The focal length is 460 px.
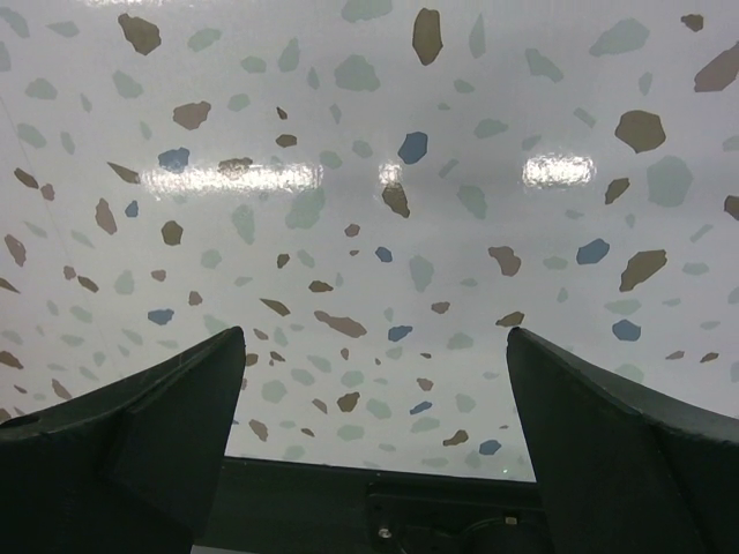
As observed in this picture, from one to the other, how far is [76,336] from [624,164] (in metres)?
0.337

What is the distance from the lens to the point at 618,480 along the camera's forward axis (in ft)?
0.264

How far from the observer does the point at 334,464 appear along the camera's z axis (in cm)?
32.3

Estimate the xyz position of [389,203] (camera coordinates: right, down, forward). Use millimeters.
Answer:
(5, -39, 223)

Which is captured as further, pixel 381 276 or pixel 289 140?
pixel 381 276

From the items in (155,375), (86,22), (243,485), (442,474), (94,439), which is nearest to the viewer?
(94,439)

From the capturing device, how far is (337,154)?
0.214m

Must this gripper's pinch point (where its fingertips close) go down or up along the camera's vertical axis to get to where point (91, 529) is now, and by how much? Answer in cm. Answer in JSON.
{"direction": "down", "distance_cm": 2.1}

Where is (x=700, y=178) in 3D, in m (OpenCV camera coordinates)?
(0.140, -0.046, 0.195)

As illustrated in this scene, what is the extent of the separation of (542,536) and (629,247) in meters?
0.203

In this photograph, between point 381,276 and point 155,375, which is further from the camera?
point 381,276

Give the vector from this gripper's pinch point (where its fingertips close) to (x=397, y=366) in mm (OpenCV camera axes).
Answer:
(13, 31, 122)

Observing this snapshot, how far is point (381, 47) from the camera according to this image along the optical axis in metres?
0.190

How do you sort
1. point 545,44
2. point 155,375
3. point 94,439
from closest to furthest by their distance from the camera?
point 94,439
point 155,375
point 545,44

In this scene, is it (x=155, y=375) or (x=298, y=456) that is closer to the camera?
(x=155, y=375)

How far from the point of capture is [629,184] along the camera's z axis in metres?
0.201

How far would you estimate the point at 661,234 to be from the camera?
21.0 centimetres

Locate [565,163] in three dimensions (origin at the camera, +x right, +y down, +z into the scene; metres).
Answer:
(0.083, -0.054, 0.201)

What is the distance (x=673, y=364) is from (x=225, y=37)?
0.904ft

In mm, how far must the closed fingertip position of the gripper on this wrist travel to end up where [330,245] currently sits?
100

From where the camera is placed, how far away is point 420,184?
8.48 inches

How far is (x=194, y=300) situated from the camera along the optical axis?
27.0 cm

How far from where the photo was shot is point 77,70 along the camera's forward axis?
21.3 cm

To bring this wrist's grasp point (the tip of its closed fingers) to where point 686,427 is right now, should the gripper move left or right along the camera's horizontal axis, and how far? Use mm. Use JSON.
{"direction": "right", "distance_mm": 48}

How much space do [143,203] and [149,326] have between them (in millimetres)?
84

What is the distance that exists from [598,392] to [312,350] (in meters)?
0.205

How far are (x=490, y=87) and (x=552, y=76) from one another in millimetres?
25
